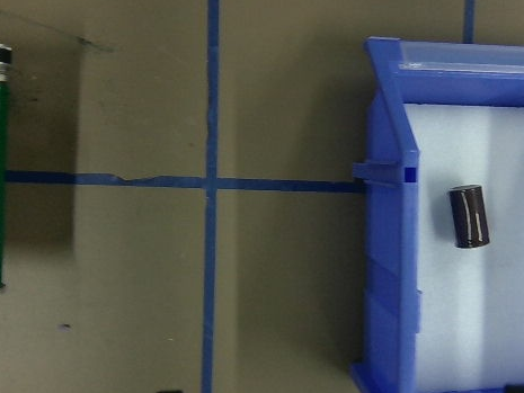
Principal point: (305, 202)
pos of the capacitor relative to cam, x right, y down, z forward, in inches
(5.6, -0.2, 17.9)
